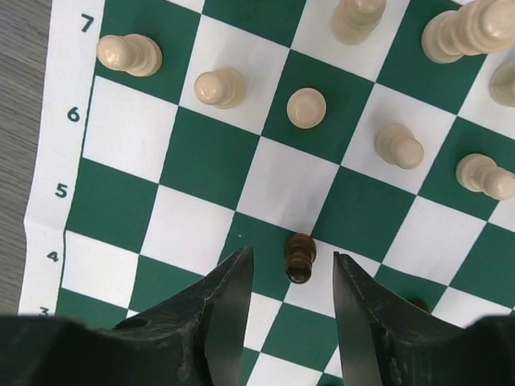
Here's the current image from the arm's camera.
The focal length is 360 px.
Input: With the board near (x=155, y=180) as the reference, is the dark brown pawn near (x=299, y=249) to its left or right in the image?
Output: right
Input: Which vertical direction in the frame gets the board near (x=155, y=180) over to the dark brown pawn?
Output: down
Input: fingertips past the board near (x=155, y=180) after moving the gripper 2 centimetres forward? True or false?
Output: False.
